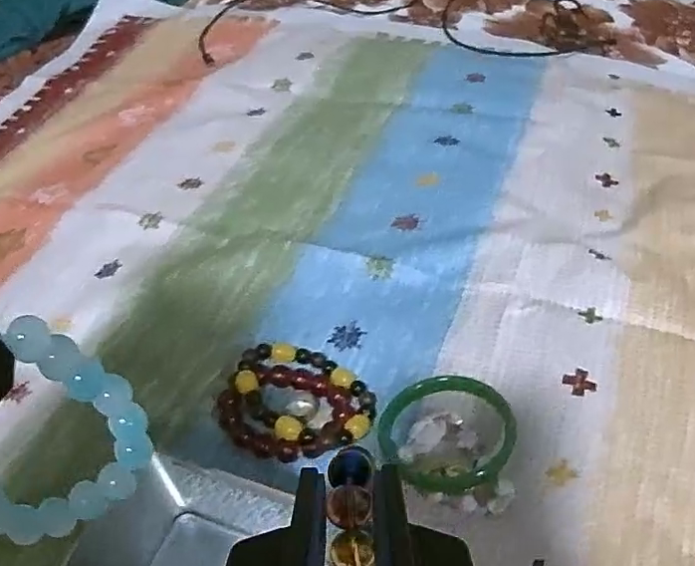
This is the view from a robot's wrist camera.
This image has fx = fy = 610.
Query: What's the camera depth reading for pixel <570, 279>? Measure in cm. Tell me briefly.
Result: Pixel <570, 279> sits about 39.0cm away.
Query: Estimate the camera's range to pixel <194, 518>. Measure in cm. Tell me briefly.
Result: Approximately 28.1cm.
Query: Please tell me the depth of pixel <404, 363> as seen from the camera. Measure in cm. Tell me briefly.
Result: Close to 35.6cm.
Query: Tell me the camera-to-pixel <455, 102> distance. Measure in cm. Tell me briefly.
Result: Depth: 57.4cm.
